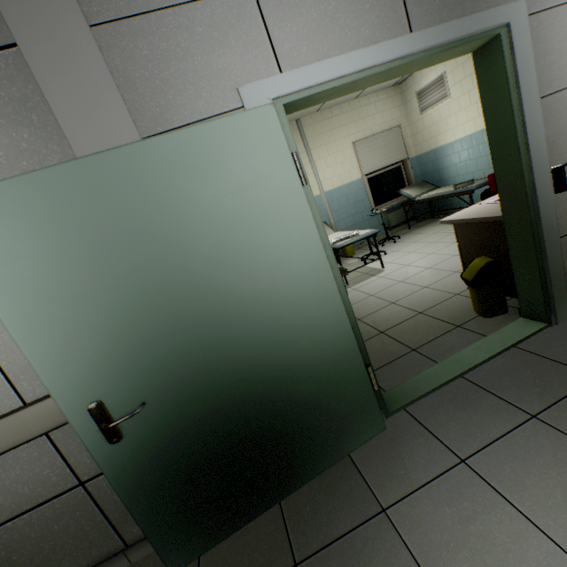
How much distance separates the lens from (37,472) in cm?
149

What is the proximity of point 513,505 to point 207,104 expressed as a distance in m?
2.35

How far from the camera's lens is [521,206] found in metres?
2.02

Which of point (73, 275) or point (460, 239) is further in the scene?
point (460, 239)

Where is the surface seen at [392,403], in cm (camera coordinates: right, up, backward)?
(78, -86, -203)

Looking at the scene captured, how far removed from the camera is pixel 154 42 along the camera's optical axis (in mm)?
1321

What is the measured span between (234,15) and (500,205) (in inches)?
85.4

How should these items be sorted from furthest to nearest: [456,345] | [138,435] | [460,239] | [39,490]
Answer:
[460,239]
[456,345]
[39,490]
[138,435]

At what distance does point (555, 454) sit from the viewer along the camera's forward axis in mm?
1387

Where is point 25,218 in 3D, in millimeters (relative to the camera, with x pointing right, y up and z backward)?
(-1026, 259, -1126)

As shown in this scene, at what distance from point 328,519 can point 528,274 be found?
2213mm

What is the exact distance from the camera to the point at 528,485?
1.31 m

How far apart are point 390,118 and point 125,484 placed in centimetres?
815

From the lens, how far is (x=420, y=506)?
1396 mm

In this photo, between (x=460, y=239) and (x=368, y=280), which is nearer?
(x=460, y=239)

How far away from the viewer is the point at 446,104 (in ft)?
19.5

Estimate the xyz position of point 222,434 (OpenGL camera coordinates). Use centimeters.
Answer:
(-32, -80, -149)

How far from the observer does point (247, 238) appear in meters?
1.42

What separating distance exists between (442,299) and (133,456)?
3190 mm

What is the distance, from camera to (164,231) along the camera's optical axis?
1.29m

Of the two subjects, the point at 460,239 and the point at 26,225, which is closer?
the point at 26,225

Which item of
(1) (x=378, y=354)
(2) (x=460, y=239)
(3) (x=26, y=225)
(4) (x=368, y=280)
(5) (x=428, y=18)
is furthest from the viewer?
(4) (x=368, y=280)

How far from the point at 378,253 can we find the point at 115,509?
15.1ft
